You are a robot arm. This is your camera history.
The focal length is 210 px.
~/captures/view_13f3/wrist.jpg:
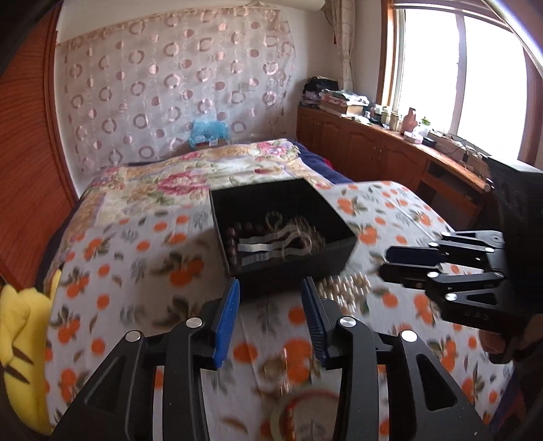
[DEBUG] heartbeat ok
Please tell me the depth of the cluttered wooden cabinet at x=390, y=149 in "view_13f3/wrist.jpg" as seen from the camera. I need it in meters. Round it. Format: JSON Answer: {"answer_m": 1.2}
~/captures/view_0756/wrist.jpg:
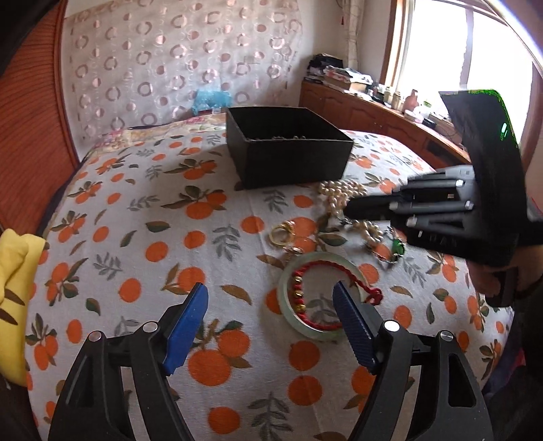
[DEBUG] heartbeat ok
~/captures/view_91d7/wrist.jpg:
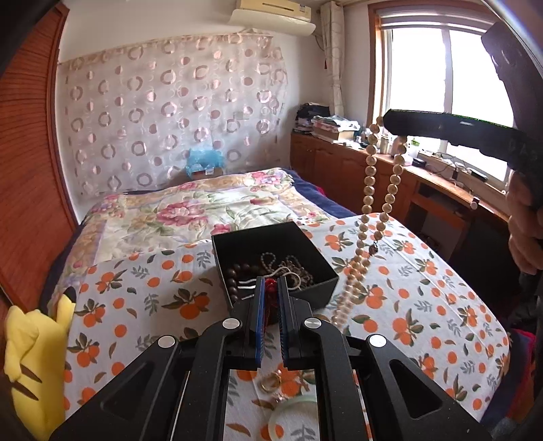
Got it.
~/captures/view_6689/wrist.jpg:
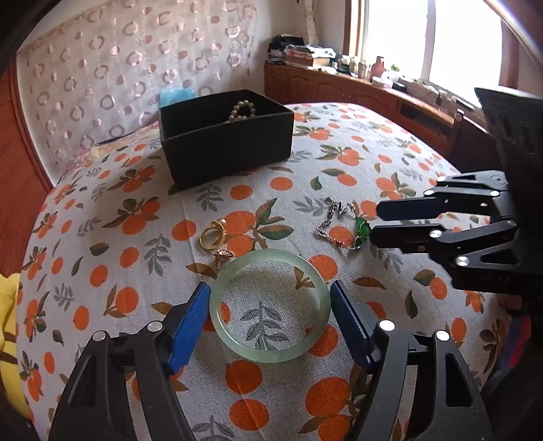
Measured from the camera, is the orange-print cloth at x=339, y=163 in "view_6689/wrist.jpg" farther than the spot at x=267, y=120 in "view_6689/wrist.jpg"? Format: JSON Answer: {"answer": true}
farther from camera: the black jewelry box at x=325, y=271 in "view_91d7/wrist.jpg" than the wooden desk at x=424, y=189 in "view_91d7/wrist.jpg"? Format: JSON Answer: {"answer": false}
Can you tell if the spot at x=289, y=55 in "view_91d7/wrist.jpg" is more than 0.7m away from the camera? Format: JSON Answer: {"answer": true}
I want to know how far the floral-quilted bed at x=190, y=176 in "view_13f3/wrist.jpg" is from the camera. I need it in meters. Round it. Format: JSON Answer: {"answer_m": 1.0}
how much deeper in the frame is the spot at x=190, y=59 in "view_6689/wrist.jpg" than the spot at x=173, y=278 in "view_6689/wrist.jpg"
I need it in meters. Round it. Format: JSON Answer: {"answer_m": 1.2}
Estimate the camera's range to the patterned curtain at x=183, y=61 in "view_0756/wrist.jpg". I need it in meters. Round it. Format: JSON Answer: {"answer_m": 1.3}
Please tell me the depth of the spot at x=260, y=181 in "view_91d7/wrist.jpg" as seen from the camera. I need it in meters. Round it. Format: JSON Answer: {"answer_m": 1.4}
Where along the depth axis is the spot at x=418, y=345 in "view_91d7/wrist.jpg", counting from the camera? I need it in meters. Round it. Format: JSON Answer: {"answer_m": 0.2}
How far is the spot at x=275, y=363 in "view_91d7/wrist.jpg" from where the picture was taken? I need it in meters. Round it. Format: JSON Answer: {"answer_m": 0.2}
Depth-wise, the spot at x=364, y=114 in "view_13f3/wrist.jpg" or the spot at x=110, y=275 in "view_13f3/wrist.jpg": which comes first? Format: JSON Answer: {"answer": "spot at x=110, y=275 in \"view_13f3/wrist.jpg\""}
